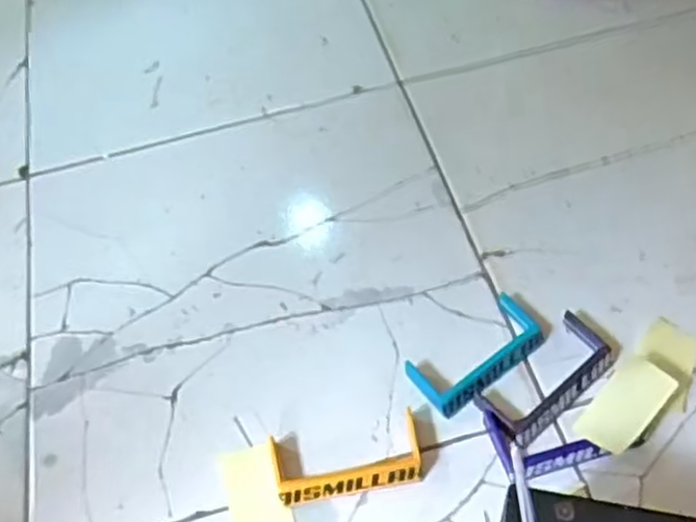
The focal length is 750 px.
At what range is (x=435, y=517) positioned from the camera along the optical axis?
535mm

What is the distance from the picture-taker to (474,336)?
61.5 cm

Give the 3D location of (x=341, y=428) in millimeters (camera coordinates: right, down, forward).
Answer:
(-5, 130, 582)

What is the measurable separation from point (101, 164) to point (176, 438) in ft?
1.049

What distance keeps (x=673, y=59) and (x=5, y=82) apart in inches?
28.47

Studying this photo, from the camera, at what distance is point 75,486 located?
57.6cm

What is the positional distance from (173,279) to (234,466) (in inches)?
7.54

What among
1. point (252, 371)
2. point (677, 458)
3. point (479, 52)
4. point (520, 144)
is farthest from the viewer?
point (479, 52)

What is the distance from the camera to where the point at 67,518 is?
0.562 metres

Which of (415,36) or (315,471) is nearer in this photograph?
(315,471)

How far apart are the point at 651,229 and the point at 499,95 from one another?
0.214 meters

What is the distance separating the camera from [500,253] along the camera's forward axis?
2.152 ft

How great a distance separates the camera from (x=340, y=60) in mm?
822

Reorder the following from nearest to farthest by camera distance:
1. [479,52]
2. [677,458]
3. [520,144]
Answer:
[677,458] → [520,144] → [479,52]

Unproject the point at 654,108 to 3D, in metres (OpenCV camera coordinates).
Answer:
(0.300, -0.149, 0.733)

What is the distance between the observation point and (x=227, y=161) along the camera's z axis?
2.481 ft

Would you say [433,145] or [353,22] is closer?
[433,145]

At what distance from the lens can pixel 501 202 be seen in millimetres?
689

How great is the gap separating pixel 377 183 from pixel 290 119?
13.1cm

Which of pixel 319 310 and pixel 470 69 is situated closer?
pixel 319 310

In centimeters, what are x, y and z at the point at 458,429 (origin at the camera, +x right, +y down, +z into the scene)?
(8.3, 12.7, 56.5)

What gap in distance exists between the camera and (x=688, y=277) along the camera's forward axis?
62.2 cm

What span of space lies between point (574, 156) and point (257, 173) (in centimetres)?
30.5
